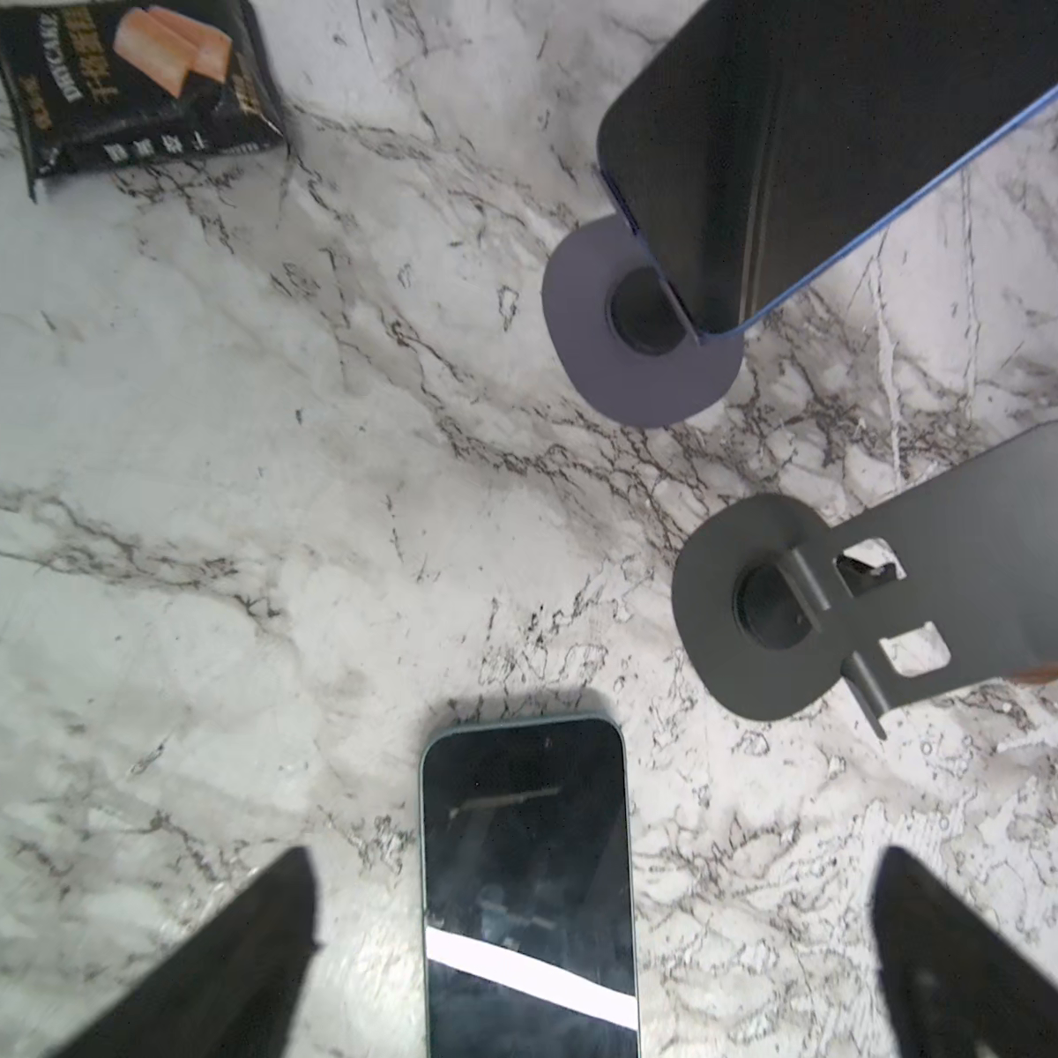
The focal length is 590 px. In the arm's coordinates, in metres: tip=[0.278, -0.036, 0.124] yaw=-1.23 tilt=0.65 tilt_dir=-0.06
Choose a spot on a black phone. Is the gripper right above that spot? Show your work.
Black phone: pixel (521, 787)
Where the gripper would land: (491, 741)
Error right in the picture ≈ 0.010 m
Error up in the picture ≈ -0.015 m
Picture right, in the arm's axes = (cos(yaw), sin(yaw)) = (cos(-1.23), sin(-1.23)) = (0.334, -0.942)
Picture up, in the arm's axes = (-sin(yaw), cos(yaw)) = (0.942, 0.334)
Move = error right × picture right + error up × picture up = 0.010 × (0.334, -0.942) + (-0.015) × (0.942, 0.334) = (-0.011, -0.014) m
Goal = tip + move = (0.278, -0.036) + (-0.011, -0.014) = (0.267, -0.050) m
Distance to move = √((-0.011)² + (-0.014)²) = 0.018 m
Lined up (within 0.02 m)? 0.018 < 0.02, so yes
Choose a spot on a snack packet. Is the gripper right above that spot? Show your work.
Snack packet: pixel (133, 82)
Where the gripper would land: (491, 741)
Error right in the picture ≈ -0.113 m
Error up in the picture ≈ 0.187 m
Picture right, in the arm's axes = (cos(yaw), sin(yaw)) = (cos(-1.23), sin(-1.23)) = (0.334, -0.942)
Picture up, in the arm's axes = (-sin(yaw), cos(yaw)) = (0.942, 0.334)
Move = error right × picture right + error up × picture up = -0.113 × (0.334, -0.942) + 0.187 × (0.942, 0.334) = (0.138, 0.169) m
Goal = tip + move = (0.278, -0.036) + (0.138, 0.169) = (0.416, 0.133) m
Distance to move = √(0.138² + 0.169²) = 0.218 m
Lined up (within 0.02 m)? 0.218 ≥ 0.02, so no
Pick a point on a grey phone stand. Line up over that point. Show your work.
Grey phone stand: pixel (1032, 567)
Where the gripper would land: (491, 741)
Error right in the picture ≈ 0.125 m
Error up in the picture ≈ 0.050 m
Picture right, in the arm's axes = (cos(yaw), sin(yaw)) = (cos(-1.23), sin(-1.23)) = (0.334, -0.942)
Picture up, in the arm's axes = (-sin(yaw), cos(yaw)) = (0.942, 0.334)
Move = error right × picture right + error up × picture up = 0.125 × (0.334, -0.942) + 0.050 × (0.942, 0.334) = (0.089, -0.101) m
Goal = tip + move = (0.278, -0.036) + (0.089, -0.101) = (0.367, -0.137) m
Distance to move = √(0.089² + (-0.101)²) = 0.135 m
Lined up before the move (within 0.02 m)? 0.135 ≥ 0.02, so no
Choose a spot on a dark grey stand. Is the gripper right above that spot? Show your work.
Dark grey stand: pixel (650, 376)
Where the gripper would land: (491, 741)
Error right in the picture ≈ 0.060 m
Error up in the picture ≈ 0.126 m
Picture right, in the arm's axes = (cos(yaw), sin(yaw)) = (cos(-1.23), sin(-1.23)) = (0.334, -0.942)
Picture up, in the arm's axes = (-sin(yaw), cos(yaw)) = (0.942, 0.334)
Move = error right × picture right + error up × picture up = 0.060 × (0.334, -0.942) + 0.126 × (0.942, 0.334) = (0.139, -0.014) m
Goal = tip + move = (0.278, -0.036) + (0.139, -0.014) = (0.417, -0.050) m
Distance to move = √(0.139² + (-0.014)²) = 0.140 m
Lined up (within 0.02 m)? 0.140 ≥ 0.02, so no
